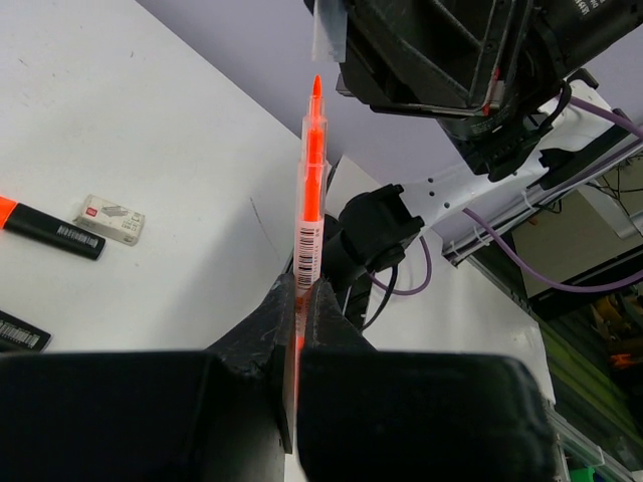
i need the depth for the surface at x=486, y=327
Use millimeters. Depth: 751 millimeters.
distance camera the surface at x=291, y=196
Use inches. Around 23.4 inches.
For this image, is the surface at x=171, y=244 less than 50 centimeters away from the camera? Yes
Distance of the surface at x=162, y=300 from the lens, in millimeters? Approximately 378 millimeters.
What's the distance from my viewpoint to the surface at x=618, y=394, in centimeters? It's 311.1 centimeters away.
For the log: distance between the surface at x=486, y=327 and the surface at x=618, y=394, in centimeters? Close to 329.4 centimeters.
